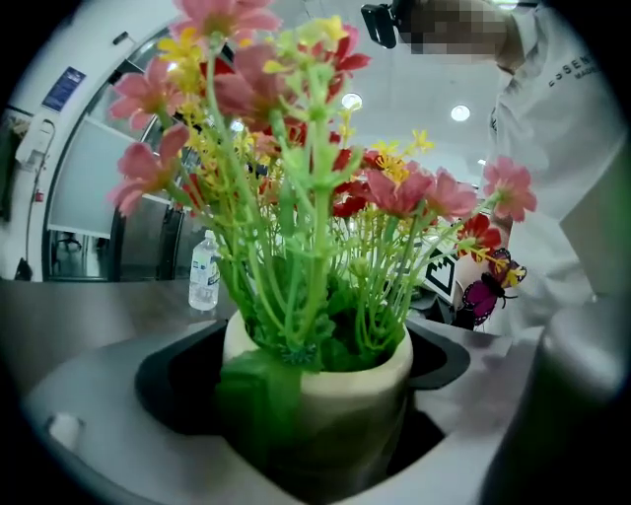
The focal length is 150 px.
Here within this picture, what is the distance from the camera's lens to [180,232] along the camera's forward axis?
179.9cm

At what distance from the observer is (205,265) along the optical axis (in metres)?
0.311

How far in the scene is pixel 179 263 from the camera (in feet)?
6.028

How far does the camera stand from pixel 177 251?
1.788 meters

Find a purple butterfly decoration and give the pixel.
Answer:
(482, 295)

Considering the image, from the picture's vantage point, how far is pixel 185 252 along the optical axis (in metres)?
1.920

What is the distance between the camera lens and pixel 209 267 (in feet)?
1.039

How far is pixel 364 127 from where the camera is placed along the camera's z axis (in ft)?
11.741

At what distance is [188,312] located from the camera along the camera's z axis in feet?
0.889
